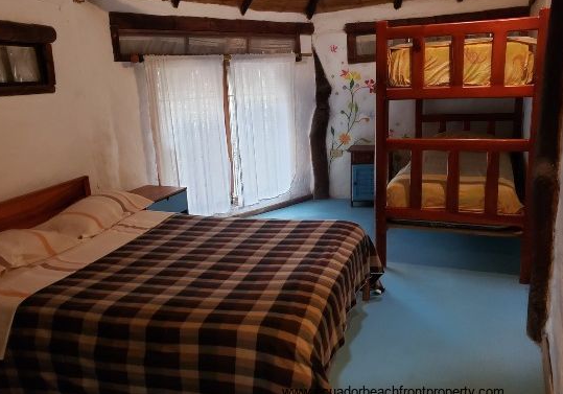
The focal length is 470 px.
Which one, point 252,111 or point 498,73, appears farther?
point 252,111

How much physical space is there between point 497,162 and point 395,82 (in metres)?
0.86

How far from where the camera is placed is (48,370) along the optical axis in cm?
193

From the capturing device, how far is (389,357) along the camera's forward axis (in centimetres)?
245

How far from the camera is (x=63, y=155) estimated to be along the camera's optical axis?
10.7 feet

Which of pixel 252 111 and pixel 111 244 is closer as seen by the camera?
pixel 111 244

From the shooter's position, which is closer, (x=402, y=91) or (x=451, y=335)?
(x=451, y=335)

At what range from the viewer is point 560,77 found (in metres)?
2.03

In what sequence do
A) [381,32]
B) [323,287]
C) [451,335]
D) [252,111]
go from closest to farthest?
[323,287] < [451,335] < [381,32] < [252,111]

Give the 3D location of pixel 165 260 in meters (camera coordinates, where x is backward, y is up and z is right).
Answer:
(-2.47, -0.33, -0.61)

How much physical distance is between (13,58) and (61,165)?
733mm

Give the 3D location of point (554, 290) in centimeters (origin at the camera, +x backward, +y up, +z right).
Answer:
(-217, -43, 125)

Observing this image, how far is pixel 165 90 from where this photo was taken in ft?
13.2

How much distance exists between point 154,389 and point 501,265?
2723mm

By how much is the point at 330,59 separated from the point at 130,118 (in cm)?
248

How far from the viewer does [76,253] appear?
2579 millimetres

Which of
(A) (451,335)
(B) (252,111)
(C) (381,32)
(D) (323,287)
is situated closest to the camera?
(D) (323,287)

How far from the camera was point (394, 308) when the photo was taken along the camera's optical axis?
2.94 m

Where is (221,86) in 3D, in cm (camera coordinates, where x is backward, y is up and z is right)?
(-449, 105, -56)

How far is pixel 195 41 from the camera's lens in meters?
4.21

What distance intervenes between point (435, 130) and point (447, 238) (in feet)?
4.96

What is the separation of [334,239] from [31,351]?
60.0 inches

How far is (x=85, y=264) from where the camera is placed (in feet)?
7.95
